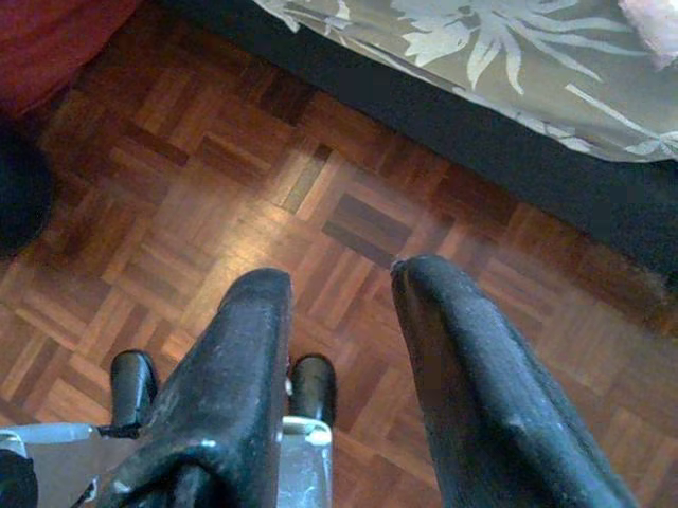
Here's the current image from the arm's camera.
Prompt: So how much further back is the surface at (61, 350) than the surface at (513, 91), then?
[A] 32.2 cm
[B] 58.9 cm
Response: [A]

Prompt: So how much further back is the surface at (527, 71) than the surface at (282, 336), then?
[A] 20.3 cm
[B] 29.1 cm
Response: [B]

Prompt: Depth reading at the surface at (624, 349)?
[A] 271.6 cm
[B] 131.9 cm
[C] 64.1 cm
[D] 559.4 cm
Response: [C]

